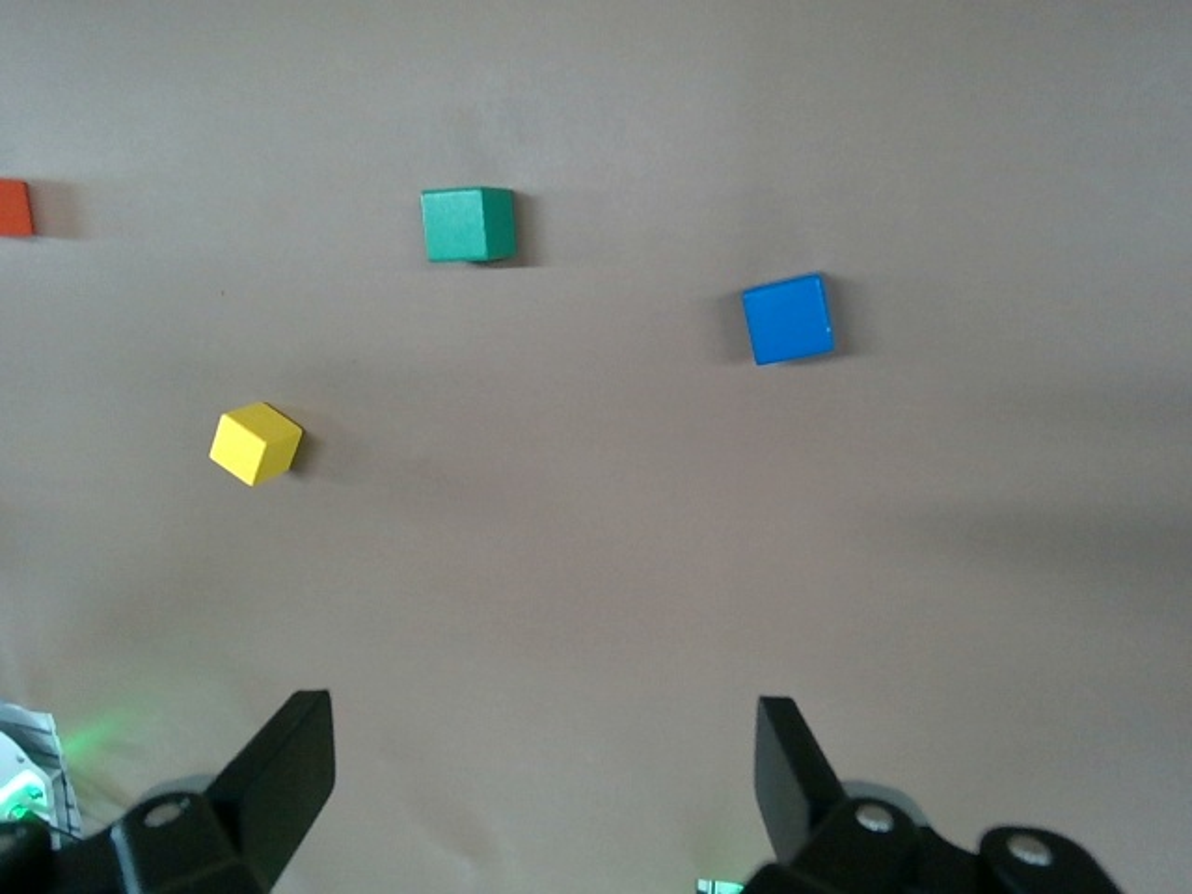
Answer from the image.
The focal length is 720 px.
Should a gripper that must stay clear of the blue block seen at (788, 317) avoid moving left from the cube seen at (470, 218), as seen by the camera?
No.

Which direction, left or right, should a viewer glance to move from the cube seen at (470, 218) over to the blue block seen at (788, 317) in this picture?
Right.

